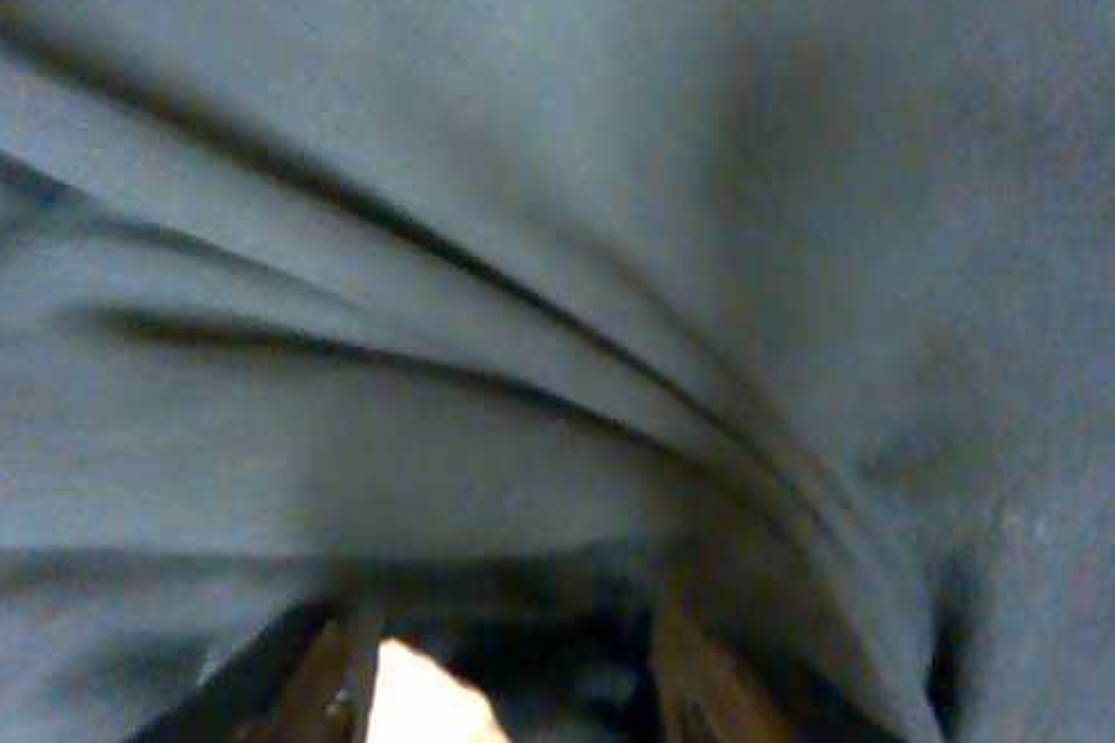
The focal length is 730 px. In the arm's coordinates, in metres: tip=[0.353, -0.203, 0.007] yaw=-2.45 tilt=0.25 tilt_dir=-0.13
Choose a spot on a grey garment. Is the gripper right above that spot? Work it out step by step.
Grey garment: at (438, 251)
Where the gripper would land: (512, 602)
Offset right in the picture: about -0.011 m
Offset up in the picture: about 0.045 m
Picture right, in the arm's axes = (cos(yaw), sin(yaw)) = (cos(-2.45), sin(-2.45)) = (-0.770, -0.638)
Picture up, in the arm's axes = (-sin(yaw), cos(yaw)) = (0.638, -0.770)
Move = offset right * picture right + offset up * picture up = -0.011 * (-0.770, -0.638) + 0.045 * (0.638, -0.770) = (0.037, -0.028) m
Target = tip + move = (0.353, -0.203) + (0.037, -0.028) = (0.390, -0.231) m
Distance to move = sqrt(0.037^2 + (-0.028)^2) = 0.046 m
Lined up (within 0.02 m)? 0.046 >= 0.02, so no
